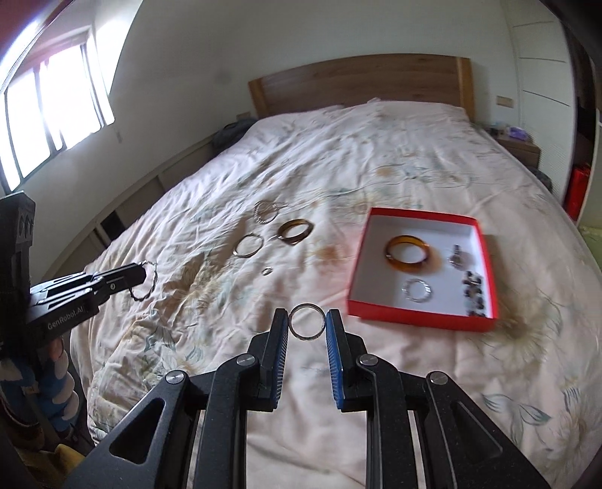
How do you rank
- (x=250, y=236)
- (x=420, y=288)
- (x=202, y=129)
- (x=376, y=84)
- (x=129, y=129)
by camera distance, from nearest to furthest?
(x=420, y=288)
(x=250, y=236)
(x=129, y=129)
(x=376, y=84)
(x=202, y=129)

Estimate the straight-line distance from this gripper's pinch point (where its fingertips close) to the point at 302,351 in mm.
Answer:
182

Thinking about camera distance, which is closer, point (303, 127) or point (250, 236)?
point (250, 236)

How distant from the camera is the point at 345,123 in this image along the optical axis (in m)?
1.128

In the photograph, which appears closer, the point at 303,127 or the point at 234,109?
the point at 303,127

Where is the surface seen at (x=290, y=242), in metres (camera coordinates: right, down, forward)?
(-0.032, -0.027, 0.458)

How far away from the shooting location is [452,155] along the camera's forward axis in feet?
2.100

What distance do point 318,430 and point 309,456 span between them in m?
0.032

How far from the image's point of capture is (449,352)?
22.9 cm

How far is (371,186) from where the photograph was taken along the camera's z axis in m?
0.546

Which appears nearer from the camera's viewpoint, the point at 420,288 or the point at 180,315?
the point at 420,288

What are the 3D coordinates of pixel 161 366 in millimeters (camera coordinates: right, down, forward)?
(-225, 170, 278)

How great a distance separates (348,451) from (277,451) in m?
0.078

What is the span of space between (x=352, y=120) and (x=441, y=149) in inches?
25.15

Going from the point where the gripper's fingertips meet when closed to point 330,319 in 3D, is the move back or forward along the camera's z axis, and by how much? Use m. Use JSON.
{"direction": "back", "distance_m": 0.018}

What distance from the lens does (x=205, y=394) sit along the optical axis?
0.063m

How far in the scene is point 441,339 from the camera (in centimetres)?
24.5

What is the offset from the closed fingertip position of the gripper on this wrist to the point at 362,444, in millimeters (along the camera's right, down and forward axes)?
(55, 153, 43)

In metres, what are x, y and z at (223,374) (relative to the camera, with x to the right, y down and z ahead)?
(-0.028, 0.040, 0.068)

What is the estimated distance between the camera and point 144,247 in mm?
590

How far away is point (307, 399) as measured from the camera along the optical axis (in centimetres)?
23.4

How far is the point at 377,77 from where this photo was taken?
1.311m

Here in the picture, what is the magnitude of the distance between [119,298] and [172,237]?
247 mm

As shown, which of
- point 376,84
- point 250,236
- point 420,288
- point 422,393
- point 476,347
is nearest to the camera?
point 422,393

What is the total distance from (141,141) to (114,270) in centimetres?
173.0

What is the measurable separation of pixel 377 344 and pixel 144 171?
1838mm

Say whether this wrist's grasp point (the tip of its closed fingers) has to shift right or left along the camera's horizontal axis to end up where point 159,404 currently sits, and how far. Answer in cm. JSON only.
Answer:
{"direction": "left", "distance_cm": 4.9}
